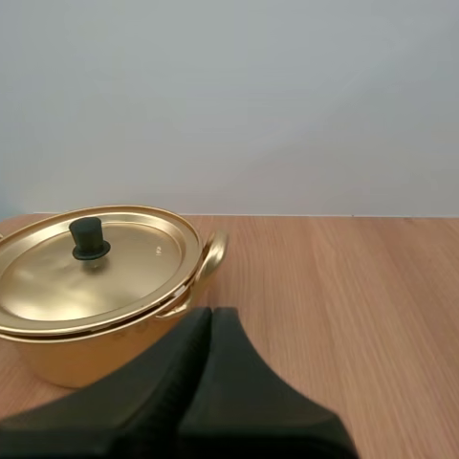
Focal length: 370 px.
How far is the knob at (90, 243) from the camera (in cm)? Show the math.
Physical span ≈ 3.2 cm
Endpoints: (86, 217), (93, 259)
Span in pixels = sqrt((93 - 86)^2 + (259 - 217)^2) = 43 px
Depth = focal length * physical span / span in pixels = 370 * 3.2 / 43 = 27.5 cm
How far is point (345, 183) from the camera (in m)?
0.480
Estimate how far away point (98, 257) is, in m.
0.280
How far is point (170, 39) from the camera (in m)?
0.395
